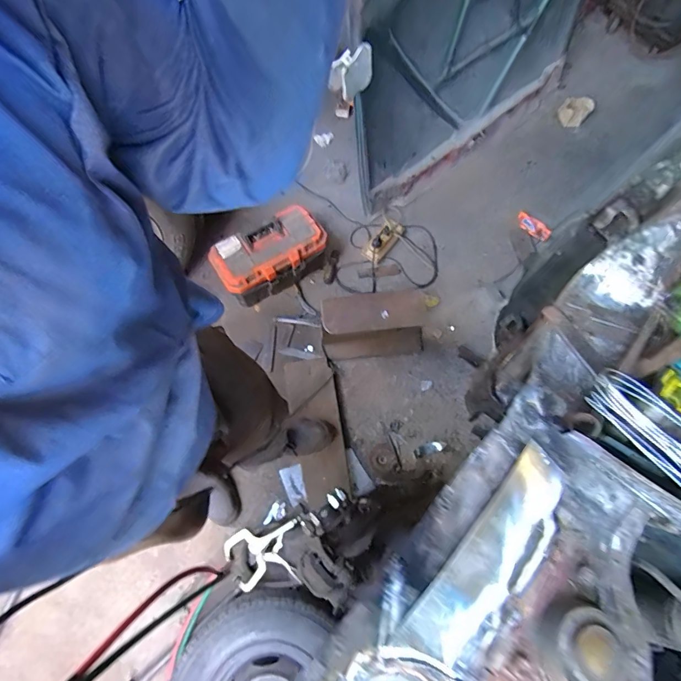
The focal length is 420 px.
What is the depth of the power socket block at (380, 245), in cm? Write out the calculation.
Endpoints: (398, 222), (368, 260)
Physical size ≈ 19.0 cm
Size in the image = sqrt((398 - 368)^2 + (260 - 222)^2) = 48 px
Depth = focal length * physical size / size in the image = 420 * 19.0 / 48 = 166.2 cm
